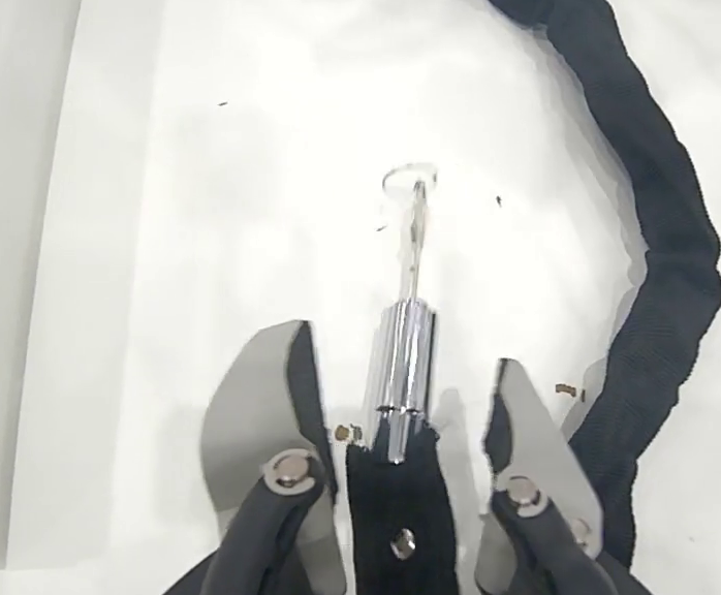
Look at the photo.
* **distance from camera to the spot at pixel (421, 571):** 14.3 centimetres
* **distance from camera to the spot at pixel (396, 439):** 15.2 centimetres
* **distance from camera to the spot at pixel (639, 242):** 18.8 centimetres
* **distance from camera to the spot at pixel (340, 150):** 19.8 centimetres
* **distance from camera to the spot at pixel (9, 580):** 14.9 centimetres
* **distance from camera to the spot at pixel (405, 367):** 15.9 centimetres
